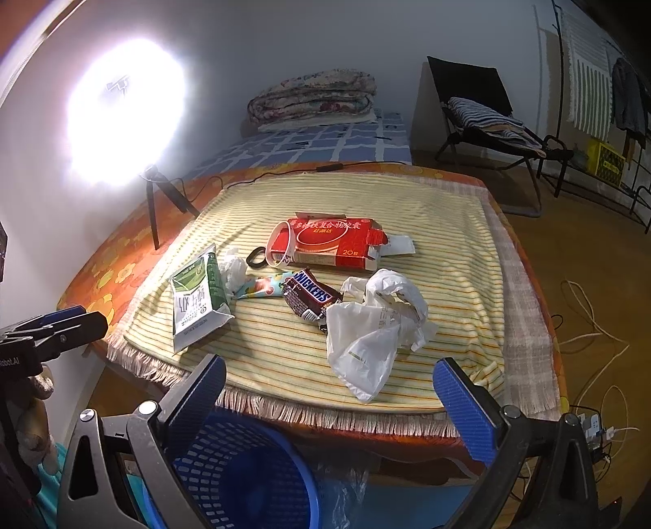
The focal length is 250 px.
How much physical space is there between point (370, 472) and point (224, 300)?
0.419 meters

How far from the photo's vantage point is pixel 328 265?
1.135 ft

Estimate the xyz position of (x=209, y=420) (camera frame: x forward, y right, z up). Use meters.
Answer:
(0.279, -0.161, -0.189)

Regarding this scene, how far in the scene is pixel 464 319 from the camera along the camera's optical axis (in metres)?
0.260

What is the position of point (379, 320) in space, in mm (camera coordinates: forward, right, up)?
(229, 49, -35)

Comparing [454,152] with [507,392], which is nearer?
[507,392]

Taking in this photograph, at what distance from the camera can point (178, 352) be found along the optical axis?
257 mm

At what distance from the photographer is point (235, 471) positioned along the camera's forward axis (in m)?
0.374

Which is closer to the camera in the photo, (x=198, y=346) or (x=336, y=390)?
(x=336, y=390)

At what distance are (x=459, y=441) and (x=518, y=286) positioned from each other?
0.237 m

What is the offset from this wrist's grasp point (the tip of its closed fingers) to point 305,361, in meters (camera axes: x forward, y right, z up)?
(0.124, -0.023, -0.046)

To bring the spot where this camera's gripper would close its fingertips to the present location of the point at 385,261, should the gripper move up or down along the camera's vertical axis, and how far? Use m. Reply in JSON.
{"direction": "up", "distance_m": 0.067}

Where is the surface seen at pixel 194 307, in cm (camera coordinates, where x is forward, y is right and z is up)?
(27.9, -16.4, -3.1)

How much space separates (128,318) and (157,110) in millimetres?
425

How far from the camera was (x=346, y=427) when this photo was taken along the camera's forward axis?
0.206 meters

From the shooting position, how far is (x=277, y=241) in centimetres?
35.6

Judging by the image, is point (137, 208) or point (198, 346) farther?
point (137, 208)

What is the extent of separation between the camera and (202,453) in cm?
30.5

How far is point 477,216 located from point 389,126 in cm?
94.9

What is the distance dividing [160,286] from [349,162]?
0.564 meters

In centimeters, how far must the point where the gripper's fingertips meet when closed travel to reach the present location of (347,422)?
12.6

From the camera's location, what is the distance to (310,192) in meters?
0.496

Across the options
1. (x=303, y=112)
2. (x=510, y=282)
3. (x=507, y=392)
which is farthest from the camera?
(x=303, y=112)

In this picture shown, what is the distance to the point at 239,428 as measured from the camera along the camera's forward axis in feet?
0.988

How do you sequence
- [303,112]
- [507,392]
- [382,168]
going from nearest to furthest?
[507,392]
[382,168]
[303,112]

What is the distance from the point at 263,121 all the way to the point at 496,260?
1425 mm

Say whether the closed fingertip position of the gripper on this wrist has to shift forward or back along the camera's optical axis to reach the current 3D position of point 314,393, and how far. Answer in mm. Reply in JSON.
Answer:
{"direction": "forward", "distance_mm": 98}
